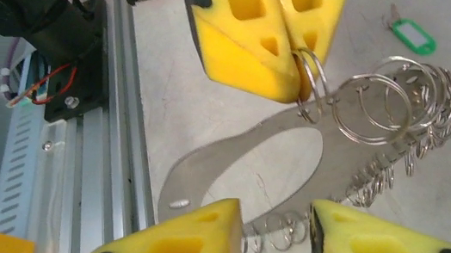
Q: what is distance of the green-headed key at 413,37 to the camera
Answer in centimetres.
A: 31.7 cm.
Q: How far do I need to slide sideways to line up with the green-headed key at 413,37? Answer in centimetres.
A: Right by 13.2 cm.
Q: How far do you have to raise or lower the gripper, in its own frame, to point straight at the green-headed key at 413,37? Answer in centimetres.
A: Down by 2.3 cm.
